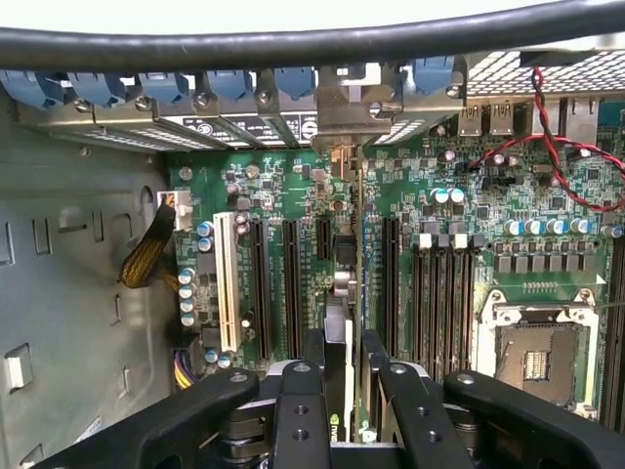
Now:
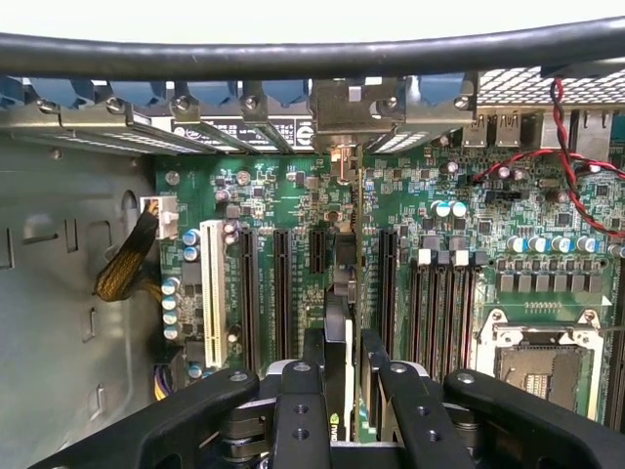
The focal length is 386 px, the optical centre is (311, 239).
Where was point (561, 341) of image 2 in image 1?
[558, 319]
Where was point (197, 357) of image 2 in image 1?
[213, 342]
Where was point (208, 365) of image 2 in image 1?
[224, 350]
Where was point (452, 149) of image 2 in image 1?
[449, 138]
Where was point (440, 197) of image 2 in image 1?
[439, 185]
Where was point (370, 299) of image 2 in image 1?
[375, 283]
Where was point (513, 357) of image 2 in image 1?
[512, 335]
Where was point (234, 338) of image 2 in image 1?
[248, 324]
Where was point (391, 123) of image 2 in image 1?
[390, 112]
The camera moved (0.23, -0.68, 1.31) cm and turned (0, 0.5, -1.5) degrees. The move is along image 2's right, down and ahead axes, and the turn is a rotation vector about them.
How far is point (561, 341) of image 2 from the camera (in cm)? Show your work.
In image 1: (558, 319)
Lens distortion: small
With the camera's turn undone = (558, 319) rotated by (0, -0.5, 1.5) degrees = (551, 325)
Shift in y = 325 - 341 = -16 px
Pixels from centre = 325 - 239 = 86 px
Depth = (focal length * move down - pixels from centre * move ahead) / shift = (386 * (-0.68) - 86 * 1.31) / (-16) = (-262.48 - 112.66) / (-16) = -375.14 / (-16) = 23.4 cm
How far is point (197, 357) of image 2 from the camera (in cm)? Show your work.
In image 1: (213, 342)
Lens distortion: small
With the camera's turn undone = (213, 342) rotated by (0, -0.5, 1.5) degrees = (207, 340)
Shift in y = 340 - 357 = -17 px
Pixels from centre = 340 - 239 = 101 px
Depth = (focal length * move down - pixels from centre * move ahead) / shift = (386 * (-0.68) - 101 * 1.31) / (-17) = (-262.48 - 132.31) / (-17) = -394.79 / (-17) = 23.2 cm
